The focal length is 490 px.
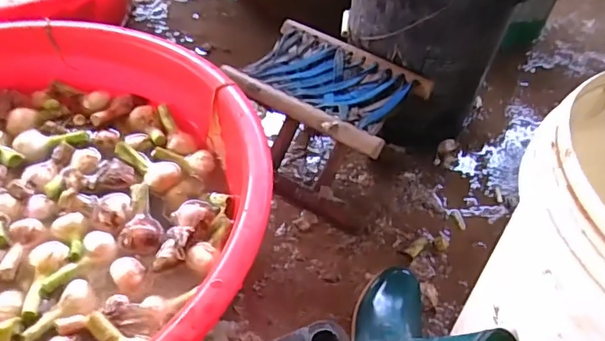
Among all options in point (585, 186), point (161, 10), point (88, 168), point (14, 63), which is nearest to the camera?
point (585, 186)

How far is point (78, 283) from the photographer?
22.34 inches

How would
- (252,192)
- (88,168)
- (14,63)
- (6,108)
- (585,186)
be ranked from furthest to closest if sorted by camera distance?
1. (14,63)
2. (6,108)
3. (88,168)
4. (252,192)
5. (585,186)

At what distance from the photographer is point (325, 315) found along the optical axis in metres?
0.679

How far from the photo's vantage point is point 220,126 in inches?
27.60

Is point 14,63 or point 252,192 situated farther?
point 14,63

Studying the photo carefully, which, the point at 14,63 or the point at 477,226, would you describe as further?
the point at 14,63

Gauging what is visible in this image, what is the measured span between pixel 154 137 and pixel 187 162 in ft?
0.220

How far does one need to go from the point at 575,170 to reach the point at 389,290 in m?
0.356

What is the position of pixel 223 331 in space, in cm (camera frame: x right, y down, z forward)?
(-10.3, 20.9, 64.3)

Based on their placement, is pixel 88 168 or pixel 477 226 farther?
pixel 477 226

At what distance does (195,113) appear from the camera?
824 millimetres

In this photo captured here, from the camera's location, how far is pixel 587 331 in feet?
1.111

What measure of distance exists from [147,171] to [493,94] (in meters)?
0.732

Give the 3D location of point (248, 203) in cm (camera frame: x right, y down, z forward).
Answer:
(-6.1, 3.8, 55.4)

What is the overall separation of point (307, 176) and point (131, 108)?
1.007ft

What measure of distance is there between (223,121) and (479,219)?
441 mm

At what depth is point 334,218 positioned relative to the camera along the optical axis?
2.582ft

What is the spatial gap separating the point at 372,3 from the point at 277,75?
0.618 feet

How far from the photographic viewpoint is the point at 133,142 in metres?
0.720

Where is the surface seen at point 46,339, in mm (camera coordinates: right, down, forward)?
(-270, 179, 521)

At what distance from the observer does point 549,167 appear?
375 millimetres

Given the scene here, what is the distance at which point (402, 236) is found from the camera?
0.771m
